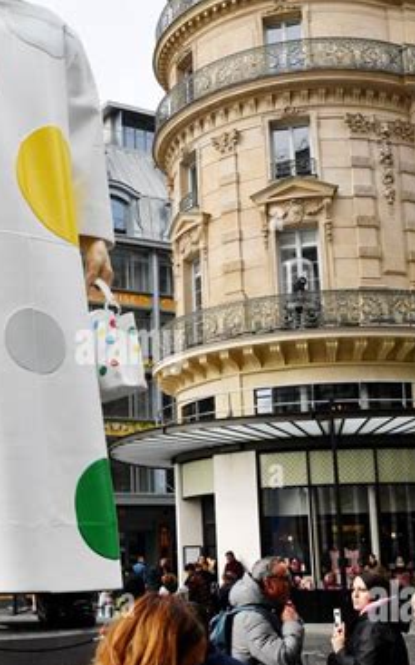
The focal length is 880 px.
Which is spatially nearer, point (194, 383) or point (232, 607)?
point (232, 607)

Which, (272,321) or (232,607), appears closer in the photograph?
(232,607)

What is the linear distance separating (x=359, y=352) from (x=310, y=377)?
143 centimetres

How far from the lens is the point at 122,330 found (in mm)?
4994

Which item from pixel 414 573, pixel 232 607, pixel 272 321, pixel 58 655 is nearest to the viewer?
pixel 232 607

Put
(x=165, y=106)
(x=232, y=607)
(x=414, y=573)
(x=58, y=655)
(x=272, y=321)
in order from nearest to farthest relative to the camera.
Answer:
(x=232, y=607) < (x=58, y=655) < (x=414, y=573) < (x=272, y=321) < (x=165, y=106)

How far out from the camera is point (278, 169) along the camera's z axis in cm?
2541

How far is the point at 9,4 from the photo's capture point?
193 inches

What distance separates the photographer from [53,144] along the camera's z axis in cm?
472

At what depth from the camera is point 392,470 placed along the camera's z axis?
932 inches

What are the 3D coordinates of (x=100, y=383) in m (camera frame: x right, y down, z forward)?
(-0.63, 0.30, 5.14)

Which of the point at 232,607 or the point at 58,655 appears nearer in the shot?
the point at 232,607

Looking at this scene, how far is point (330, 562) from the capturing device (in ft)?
74.2

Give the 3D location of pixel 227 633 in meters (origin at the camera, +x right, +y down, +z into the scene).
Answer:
(0.13, 1.99, 5.73)

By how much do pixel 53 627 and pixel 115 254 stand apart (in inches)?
1148

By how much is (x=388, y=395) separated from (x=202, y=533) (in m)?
6.70

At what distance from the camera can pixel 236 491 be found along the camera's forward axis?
2389 cm

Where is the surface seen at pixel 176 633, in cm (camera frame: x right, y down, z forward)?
(-9, 88, 251)

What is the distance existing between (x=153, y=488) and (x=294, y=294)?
16.7 meters

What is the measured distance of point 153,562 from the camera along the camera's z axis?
37.5 meters

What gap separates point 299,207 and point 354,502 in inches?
318

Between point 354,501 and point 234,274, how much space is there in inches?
273

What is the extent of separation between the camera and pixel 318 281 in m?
24.3
